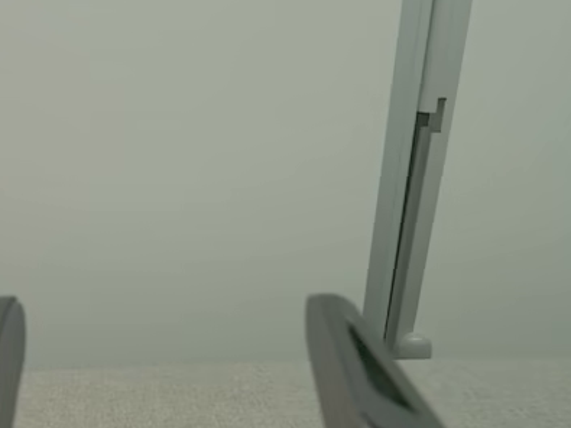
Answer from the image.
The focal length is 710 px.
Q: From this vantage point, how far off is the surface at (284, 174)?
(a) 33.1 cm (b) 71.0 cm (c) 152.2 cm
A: b
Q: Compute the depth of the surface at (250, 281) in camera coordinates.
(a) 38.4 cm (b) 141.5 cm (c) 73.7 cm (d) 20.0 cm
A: c
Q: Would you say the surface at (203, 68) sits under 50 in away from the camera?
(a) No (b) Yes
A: b
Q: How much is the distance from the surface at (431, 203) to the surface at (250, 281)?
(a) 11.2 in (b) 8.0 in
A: b
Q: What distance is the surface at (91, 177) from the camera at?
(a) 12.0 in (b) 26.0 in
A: b
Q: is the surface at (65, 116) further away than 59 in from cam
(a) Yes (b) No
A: b
